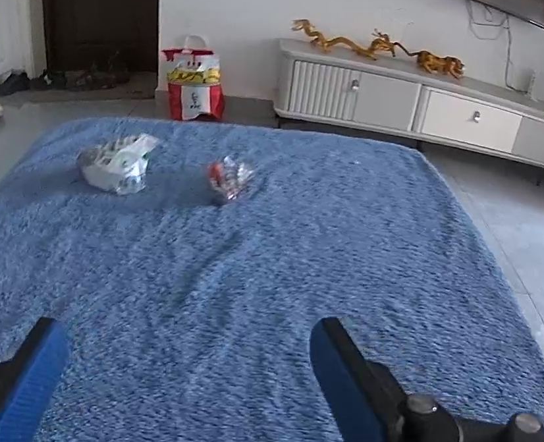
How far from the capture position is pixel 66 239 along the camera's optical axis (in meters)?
0.352

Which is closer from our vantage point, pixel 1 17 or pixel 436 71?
pixel 436 71

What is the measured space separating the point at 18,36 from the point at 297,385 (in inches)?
109.48

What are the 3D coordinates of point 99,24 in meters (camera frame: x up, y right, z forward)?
(1.319, -1.095, 2.280)

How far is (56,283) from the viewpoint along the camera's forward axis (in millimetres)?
305

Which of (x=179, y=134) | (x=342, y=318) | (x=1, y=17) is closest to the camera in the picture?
(x=342, y=318)

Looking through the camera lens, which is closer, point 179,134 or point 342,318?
point 342,318

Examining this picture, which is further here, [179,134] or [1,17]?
[1,17]

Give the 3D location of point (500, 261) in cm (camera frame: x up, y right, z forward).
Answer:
(-13.9, 81.7, 125.9)

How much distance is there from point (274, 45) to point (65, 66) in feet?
5.016

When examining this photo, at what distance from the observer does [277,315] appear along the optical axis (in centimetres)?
32.4

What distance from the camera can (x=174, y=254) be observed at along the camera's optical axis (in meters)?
0.363

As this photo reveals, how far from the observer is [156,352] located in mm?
273

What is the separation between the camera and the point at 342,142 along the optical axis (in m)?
0.627

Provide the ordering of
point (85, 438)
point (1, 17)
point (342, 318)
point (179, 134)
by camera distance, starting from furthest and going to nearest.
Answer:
point (1, 17) → point (179, 134) → point (342, 318) → point (85, 438)

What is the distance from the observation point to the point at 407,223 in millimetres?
464

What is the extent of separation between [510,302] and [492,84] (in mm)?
1939

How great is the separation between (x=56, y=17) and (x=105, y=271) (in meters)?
2.722

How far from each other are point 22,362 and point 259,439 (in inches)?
7.61

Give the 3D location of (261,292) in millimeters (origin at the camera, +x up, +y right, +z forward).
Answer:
(-61, -8, 342)

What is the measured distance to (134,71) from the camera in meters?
2.388

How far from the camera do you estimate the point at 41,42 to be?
2246 millimetres

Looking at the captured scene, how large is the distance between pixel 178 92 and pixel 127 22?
101.1 centimetres
